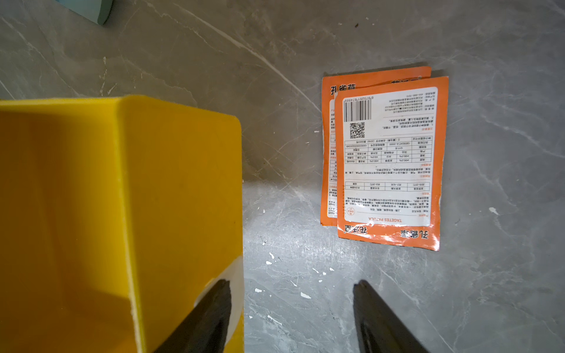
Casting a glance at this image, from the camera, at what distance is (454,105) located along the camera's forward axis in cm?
20.8

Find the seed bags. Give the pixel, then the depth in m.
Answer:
(385, 158), 0.227 m

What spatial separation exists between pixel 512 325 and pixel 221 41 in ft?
1.59

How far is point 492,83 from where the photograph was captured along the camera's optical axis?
19.6 centimetres

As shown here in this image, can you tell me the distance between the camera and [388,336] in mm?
61

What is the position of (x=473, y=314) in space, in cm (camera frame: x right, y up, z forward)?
(22.3, -15.4, 23.8)

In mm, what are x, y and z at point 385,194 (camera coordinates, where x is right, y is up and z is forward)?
(114, -18, 233)

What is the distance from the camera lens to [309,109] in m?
0.25

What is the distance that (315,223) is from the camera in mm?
276

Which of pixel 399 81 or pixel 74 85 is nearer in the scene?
pixel 399 81

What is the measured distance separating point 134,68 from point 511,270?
1.871 ft

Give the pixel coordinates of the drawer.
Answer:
[121, 198]

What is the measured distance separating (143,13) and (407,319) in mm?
554

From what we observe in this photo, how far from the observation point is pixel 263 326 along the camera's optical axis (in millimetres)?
334

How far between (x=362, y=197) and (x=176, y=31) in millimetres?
340

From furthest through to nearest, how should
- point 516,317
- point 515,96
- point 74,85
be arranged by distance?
1. point 74,85
2. point 516,317
3. point 515,96

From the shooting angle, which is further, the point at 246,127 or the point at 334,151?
the point at 246,127

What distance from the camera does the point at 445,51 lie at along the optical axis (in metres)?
0.20

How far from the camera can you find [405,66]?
0.705 ft
